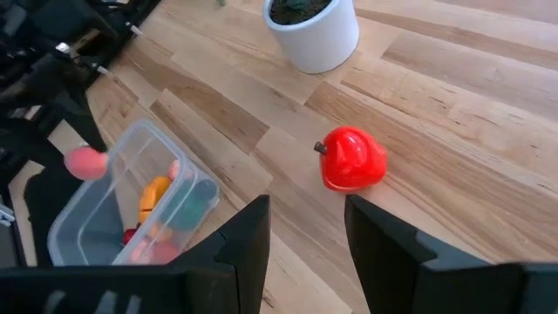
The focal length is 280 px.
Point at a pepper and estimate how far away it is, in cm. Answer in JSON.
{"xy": [350, 160], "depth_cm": 23.5}
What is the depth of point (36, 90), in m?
0.22
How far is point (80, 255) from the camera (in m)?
0.32
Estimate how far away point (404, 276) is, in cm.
6.3
